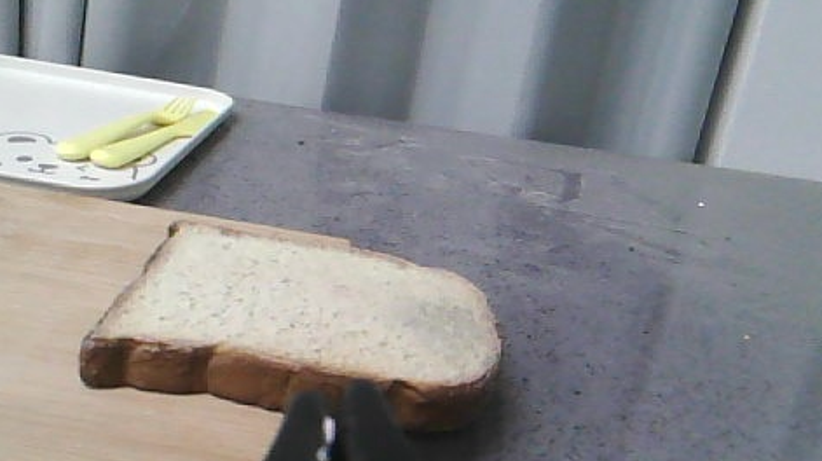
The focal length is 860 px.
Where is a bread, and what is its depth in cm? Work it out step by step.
Pixel: (248, 316)
Opposite edges: (114, 300), (499, 352)
Span in pixels = sqrt((499 - 114)^2 + (352 - 300)^2) = 388 px
True span: about 13.8 cm
Depth = focal length * true span / span in pixels = 860 * 13.8 / 388 = 30.6 cm
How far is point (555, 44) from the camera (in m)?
0.739
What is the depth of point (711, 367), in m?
0.384
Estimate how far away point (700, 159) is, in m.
0.751
